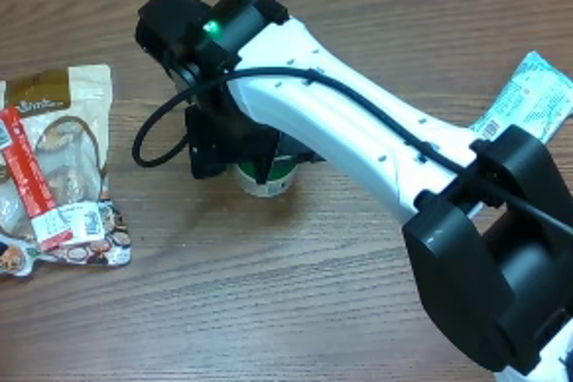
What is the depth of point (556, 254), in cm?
52.1
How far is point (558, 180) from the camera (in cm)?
50.3
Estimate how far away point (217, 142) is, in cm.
79.3
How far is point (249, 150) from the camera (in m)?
0.769
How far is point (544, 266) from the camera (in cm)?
51.9
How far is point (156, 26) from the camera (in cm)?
70.8
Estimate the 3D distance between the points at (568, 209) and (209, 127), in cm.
35.9
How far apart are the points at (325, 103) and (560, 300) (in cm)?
17.9
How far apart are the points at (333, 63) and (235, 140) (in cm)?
19.1
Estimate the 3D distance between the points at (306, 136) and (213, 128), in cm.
21.9
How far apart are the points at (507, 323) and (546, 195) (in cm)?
7.6
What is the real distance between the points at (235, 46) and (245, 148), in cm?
17.4
